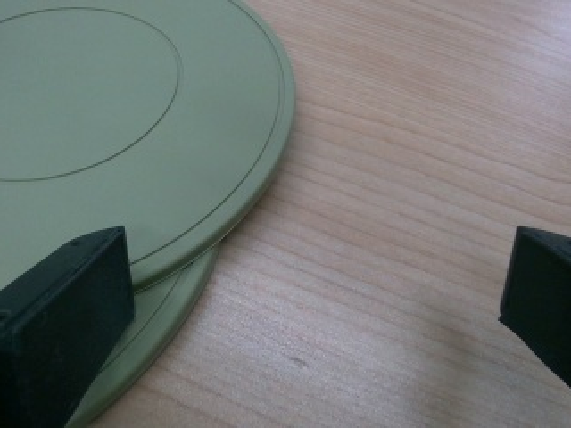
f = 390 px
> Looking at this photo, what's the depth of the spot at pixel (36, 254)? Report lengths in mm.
around 84 millimeters
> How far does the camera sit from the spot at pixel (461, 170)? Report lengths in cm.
around 13.6 centimeters
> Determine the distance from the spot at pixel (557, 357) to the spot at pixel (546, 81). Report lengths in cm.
around 13.9 centimeters
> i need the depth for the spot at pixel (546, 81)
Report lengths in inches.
around 6.5 inches
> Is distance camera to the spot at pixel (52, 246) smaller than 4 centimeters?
nope
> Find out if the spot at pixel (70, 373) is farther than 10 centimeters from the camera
nope
